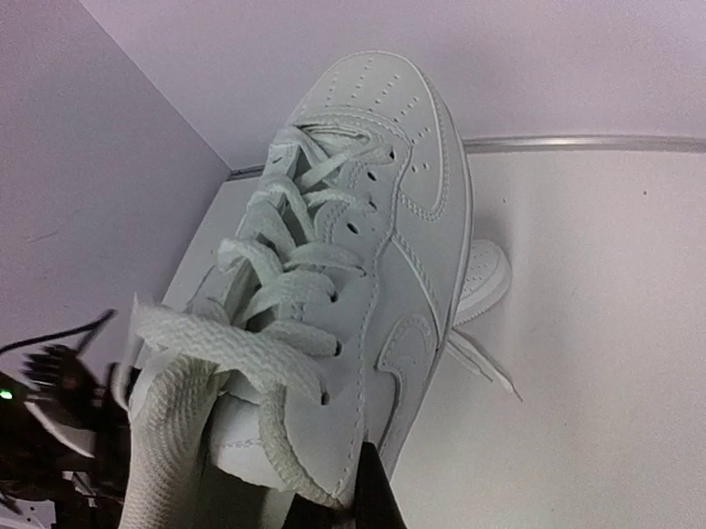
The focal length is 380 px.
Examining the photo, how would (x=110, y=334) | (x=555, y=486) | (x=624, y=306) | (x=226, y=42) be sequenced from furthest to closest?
1. (x=110, y=334)
2. (x=226, y=42)
3. (x=624, y=306)
4. (x=555, y=486)

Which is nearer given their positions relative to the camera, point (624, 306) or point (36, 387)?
point (36, 387)

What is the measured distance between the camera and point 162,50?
2.040 feet

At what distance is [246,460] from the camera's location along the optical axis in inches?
2.73

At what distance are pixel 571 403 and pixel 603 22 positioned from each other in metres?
0.472

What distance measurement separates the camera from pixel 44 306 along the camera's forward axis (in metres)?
0.539

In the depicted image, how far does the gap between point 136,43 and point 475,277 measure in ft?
2.554

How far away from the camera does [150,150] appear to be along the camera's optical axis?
73.2 cm

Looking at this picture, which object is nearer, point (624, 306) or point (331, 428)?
point (331, 428)

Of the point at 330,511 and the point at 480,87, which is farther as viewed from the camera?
the point at 480,87

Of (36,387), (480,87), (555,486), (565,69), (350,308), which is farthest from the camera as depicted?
(480,87)

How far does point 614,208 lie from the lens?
1.351ft

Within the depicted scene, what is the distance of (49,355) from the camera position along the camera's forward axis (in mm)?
162

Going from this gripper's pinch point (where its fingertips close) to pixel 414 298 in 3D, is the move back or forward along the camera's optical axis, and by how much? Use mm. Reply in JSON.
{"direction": "forward", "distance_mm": 26}

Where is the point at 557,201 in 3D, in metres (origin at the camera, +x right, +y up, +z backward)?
(0.291, 0.088, -0.460)

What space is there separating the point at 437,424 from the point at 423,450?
1.28 inches

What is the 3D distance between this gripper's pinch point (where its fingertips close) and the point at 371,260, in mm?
57

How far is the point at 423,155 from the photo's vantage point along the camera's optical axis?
5.68 inches

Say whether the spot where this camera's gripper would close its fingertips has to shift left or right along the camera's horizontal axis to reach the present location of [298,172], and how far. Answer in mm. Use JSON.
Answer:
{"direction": "left", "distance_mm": 18}

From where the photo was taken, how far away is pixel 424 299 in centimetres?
12.2

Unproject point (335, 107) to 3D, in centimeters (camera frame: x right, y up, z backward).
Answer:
(-0.4, 6.7, -15.1)

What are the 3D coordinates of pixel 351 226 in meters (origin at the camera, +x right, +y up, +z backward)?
(0.002, 0.012, -0.116)

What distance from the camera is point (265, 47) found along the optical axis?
572 millimetres

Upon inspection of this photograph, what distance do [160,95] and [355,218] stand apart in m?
0.840

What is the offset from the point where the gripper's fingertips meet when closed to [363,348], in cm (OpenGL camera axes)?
(0.2, 3.0, -0.2)

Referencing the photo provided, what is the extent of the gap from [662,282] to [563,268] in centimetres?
13.1

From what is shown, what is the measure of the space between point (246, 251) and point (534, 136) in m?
0.594
